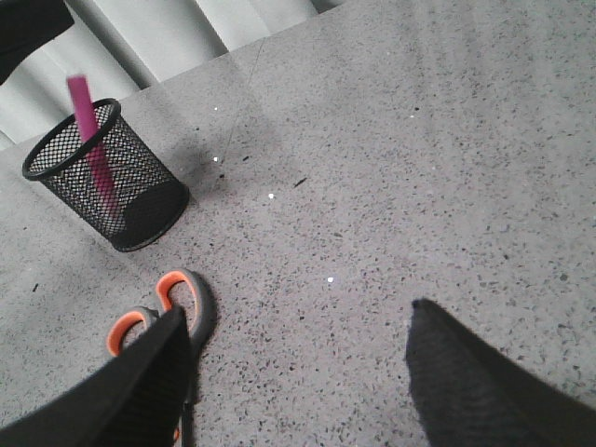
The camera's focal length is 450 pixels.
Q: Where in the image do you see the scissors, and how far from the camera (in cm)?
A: (191,302), 31 centimeters
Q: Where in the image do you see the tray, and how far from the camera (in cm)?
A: I can't find the tray in this picture.
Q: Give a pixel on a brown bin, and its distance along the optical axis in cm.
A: This image doesn't seem to have a brown bin in it.
